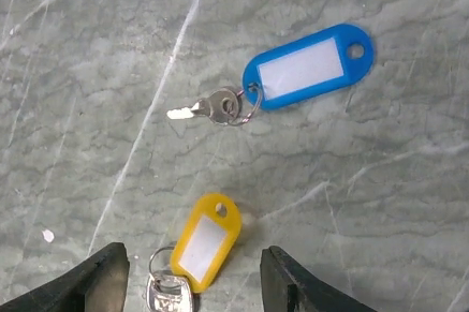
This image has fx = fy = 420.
Query: I'm wondering whether the blue plastic tag at pixel 324,62 is less wide than 1 centimetre. Answer yes or no.
Result: No
Query: What's the span of the blue plastic tag at pixel 324,62 along its longest direction? A rough figure will do. Say it as you would aloud.
Result: Five centimetres
Query: From where this photo was taken, how far away is the yellow key tag at pixel 207,239? A rough figure will do. Say it as you would aloud.
Result: Seventeen centimetres
